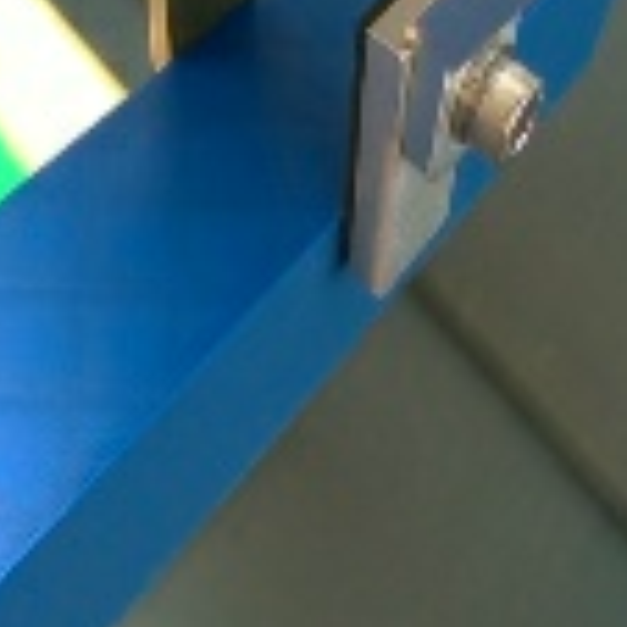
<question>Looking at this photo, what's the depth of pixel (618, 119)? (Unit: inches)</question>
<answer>15.1 in</answer>
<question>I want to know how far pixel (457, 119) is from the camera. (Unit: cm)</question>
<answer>12.5 cm</answer>
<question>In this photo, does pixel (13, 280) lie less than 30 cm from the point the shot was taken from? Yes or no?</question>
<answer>Yes</answer>
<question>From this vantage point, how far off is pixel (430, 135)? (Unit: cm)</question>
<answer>12.4 cm</answer>
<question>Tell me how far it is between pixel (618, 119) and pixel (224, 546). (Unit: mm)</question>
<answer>218 mm</answer>
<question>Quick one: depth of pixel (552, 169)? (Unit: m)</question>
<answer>0.397 m</answer>
